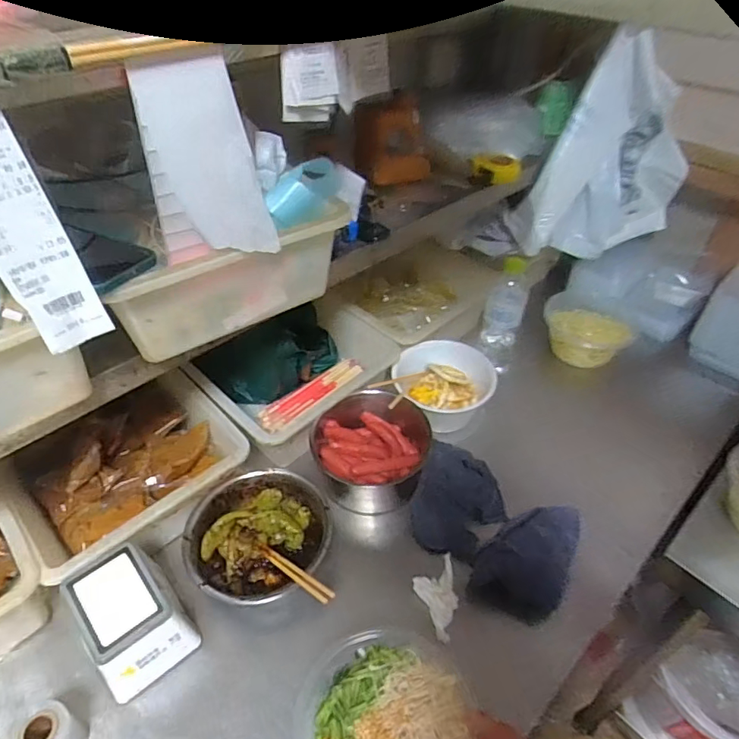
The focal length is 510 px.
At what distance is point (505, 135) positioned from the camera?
885 mm

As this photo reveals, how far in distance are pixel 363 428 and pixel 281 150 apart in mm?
421

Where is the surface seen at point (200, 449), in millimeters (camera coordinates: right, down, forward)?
(-246, 117, 740)

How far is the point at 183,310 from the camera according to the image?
0.508 meters

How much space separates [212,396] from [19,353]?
1.157 ft

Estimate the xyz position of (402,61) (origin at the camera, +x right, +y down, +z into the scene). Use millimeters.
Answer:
(71, -662, 1090)

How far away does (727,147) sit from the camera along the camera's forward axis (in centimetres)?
97.9

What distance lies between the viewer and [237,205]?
464 millimetres

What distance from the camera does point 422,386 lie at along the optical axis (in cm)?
86.1

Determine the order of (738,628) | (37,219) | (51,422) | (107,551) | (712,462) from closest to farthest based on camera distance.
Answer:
(37,219), (51,422), (107,551), (738,628), (712,462)

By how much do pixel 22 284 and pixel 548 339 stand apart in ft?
2.873

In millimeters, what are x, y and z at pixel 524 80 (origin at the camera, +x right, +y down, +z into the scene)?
(308, -574, 1007)

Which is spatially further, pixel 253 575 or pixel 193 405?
pixel 193 405

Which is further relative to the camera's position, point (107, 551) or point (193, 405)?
point (193, 405)

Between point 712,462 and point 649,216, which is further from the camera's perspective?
point 649,216

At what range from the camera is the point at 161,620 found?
0.561 metres

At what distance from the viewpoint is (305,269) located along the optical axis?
1.900 ft

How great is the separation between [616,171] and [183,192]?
804 millimetres

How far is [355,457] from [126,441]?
0.350 m

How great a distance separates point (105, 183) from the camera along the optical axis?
59.8 cm

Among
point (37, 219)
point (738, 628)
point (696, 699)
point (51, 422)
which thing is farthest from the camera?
point (696, 699)

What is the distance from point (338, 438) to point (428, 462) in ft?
0.462

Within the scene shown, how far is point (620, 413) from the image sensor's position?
90.1 centimetres
